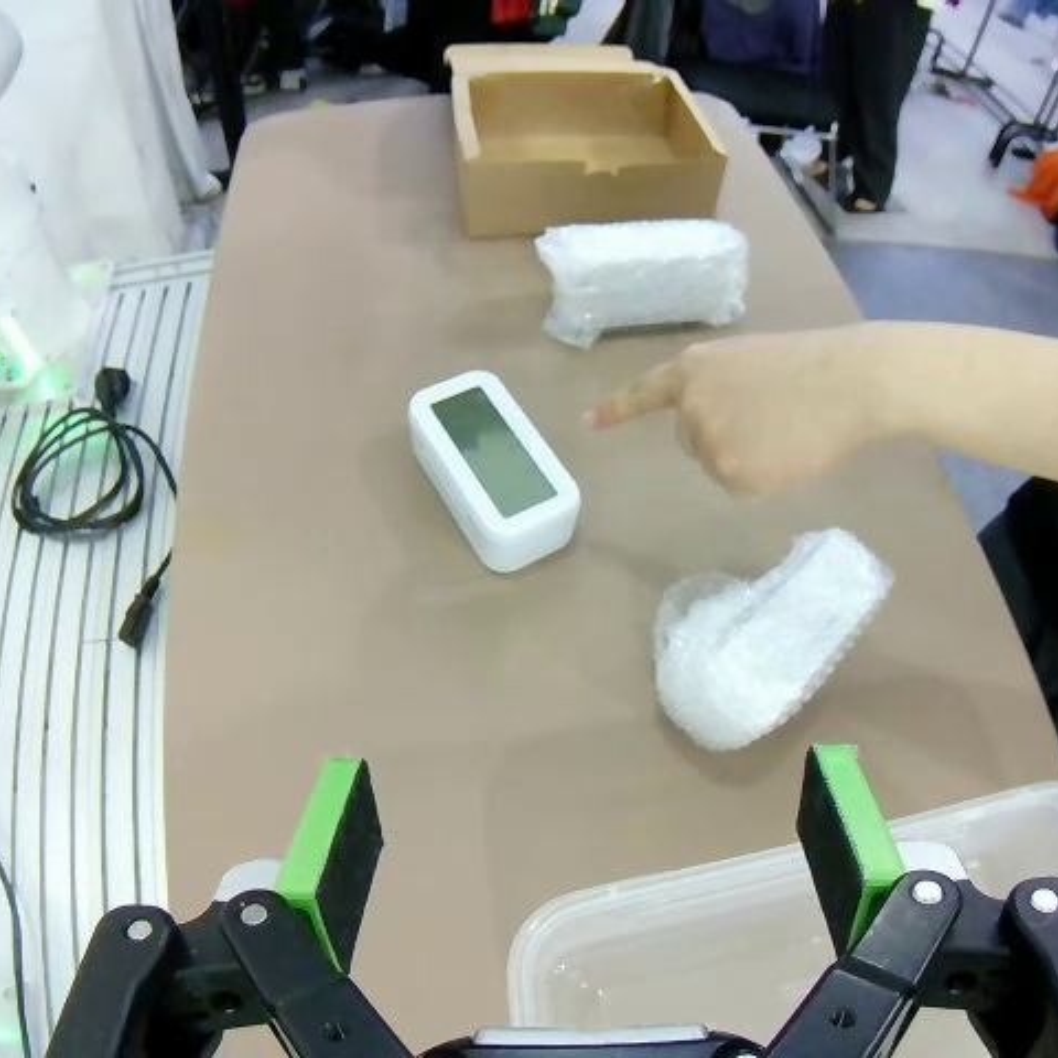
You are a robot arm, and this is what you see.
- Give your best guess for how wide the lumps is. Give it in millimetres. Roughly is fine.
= 86
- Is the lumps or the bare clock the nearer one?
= bare clock
